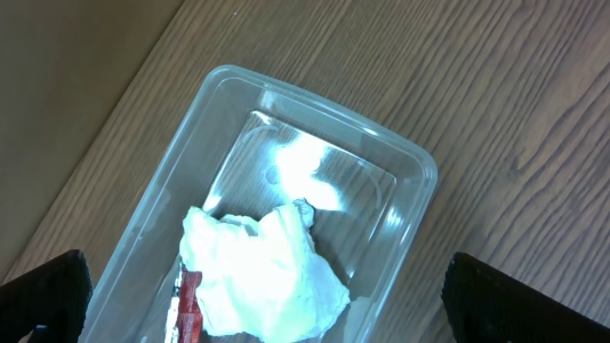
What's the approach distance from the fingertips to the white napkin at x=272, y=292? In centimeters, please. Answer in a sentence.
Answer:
The gripper's remaining advance to be level with the white napkin at x=272, y=292 is 15.8 centimeters.
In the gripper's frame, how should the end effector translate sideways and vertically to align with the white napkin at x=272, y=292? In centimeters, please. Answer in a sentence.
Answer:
The gripper should go 0.5 centimeters to the right and 17.9 centimeters down.
